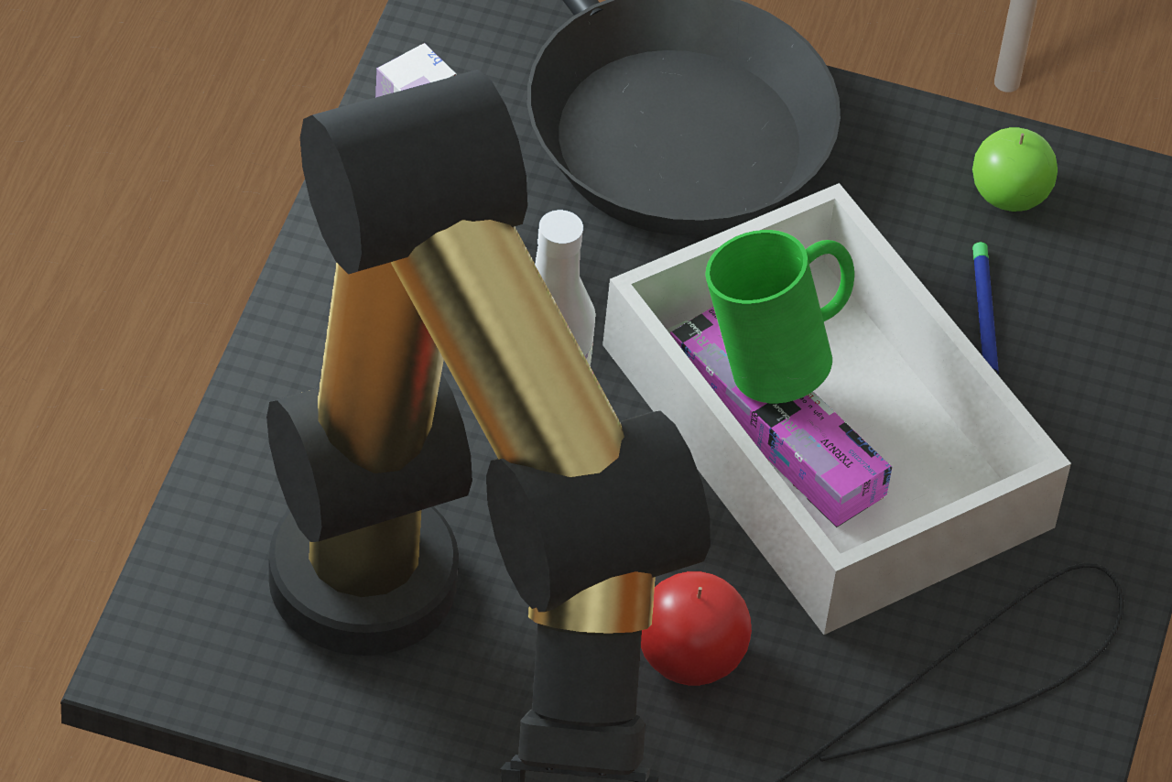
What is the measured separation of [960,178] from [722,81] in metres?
0.20

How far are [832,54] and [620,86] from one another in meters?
1.38

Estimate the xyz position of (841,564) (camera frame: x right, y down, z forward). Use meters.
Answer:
(0.177, 0.120, 3.011)

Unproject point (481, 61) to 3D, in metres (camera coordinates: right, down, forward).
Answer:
(-0.082, -0.256, 3.392)

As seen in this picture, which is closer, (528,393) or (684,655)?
(528,393)

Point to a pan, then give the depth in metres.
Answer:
(682, 111), 3.368 metres

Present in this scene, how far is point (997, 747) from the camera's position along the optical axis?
3.01m

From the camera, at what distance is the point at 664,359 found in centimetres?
312.9

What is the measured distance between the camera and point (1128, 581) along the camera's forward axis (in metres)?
3.11

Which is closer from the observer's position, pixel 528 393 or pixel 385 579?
pixel 528 393

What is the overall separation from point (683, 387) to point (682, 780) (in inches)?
11.92

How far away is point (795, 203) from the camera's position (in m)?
3.22

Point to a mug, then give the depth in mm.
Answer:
(775, 312), 3065 mm

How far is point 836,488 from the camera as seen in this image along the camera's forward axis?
10.168ft

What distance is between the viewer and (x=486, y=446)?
10.339 ft

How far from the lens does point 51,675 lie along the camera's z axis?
414.3cm

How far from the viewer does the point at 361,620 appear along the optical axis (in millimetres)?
3003

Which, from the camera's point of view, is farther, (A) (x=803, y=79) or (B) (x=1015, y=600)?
(A) (x=803, y=79)

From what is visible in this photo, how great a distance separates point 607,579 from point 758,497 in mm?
394
